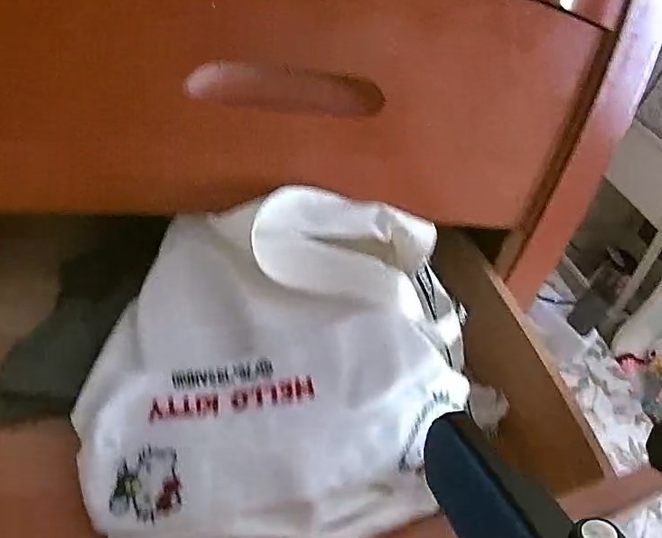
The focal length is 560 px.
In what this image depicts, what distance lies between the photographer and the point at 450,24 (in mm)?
258

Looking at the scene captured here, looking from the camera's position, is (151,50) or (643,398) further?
(643,398)

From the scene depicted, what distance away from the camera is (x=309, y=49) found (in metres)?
0.245

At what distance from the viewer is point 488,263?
1.321ft

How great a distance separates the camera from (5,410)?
24.8cm

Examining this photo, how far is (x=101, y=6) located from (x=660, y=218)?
2.726ft

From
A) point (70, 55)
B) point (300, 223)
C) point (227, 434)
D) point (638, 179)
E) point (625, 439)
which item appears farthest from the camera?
point (638, 179)

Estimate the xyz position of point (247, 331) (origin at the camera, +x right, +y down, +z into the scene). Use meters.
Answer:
(-0.042, 0.031, 0.276)

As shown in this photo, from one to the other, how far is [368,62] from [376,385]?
0.506 ft

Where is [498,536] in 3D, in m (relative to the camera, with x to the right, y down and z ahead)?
(0.032, 0.045, 0.086)

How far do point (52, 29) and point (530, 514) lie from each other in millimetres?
235

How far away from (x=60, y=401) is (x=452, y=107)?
0.867 ft

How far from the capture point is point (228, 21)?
0.222 meters

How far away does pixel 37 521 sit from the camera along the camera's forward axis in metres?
0.225

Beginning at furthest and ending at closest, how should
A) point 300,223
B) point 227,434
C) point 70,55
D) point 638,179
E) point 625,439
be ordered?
point 638,179 → point 625,439 → point 300,223 → point 227,434 → point 70,55

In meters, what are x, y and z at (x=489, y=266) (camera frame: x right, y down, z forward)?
(0.118, -0.002, 0.401)

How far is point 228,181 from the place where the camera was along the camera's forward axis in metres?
0.279

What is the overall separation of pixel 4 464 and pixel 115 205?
0.151 m

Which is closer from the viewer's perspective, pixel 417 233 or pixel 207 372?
pixel 207 372

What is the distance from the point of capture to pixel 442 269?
0.445m

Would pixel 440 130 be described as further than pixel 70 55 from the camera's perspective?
Yes

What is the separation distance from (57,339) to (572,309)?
67.9 centimetres

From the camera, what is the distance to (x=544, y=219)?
369 mm
